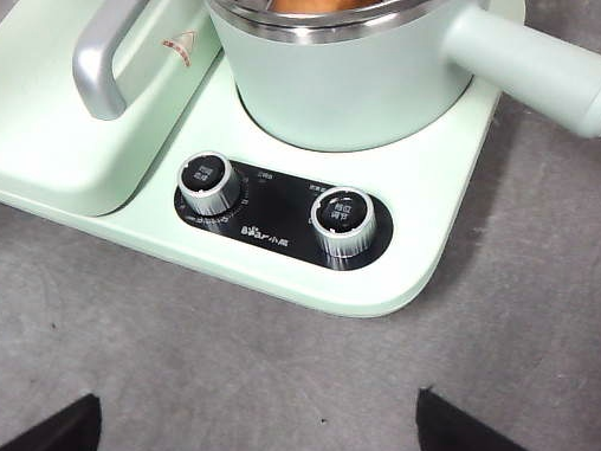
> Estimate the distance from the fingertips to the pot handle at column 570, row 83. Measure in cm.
21.0
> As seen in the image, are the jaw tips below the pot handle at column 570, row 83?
yes
